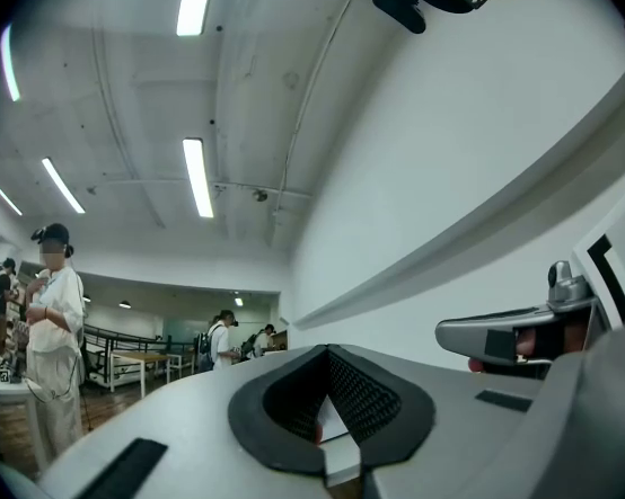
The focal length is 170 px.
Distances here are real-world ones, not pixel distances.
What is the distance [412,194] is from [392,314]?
2.350ft

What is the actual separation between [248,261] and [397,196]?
3.092m

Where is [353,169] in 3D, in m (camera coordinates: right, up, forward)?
(0.326, 0.657, 1.296)

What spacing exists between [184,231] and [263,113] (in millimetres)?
2868

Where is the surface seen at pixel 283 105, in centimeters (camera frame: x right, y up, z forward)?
(-32.9, 155.1, 153.1)

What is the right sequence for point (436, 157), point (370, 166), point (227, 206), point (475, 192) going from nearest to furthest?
point (475, 192) < point (436, 157) < point (370, 166) < point (227, 206)

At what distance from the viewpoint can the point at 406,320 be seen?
32.59 inches

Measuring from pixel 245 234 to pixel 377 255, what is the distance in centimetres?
306.2

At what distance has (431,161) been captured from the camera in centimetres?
60.7

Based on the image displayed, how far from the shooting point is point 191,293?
16.779 ft

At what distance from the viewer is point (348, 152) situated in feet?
4.690

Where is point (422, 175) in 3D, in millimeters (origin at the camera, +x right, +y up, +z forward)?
(493, 348, 656)

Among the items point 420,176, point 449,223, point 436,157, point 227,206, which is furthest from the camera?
point 227,206

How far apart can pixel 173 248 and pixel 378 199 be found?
12.298 ft

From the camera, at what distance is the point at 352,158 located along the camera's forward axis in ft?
4.370

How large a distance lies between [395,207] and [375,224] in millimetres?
182

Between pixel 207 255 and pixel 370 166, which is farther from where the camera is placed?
pixel 207 255

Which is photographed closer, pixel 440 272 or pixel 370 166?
pixel 440 272

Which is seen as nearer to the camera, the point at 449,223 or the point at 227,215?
the point at 449,223

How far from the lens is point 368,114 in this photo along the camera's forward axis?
1.136m

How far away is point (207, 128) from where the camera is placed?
1692 mm

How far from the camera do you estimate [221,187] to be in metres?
2.252

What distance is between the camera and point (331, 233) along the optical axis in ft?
5.285
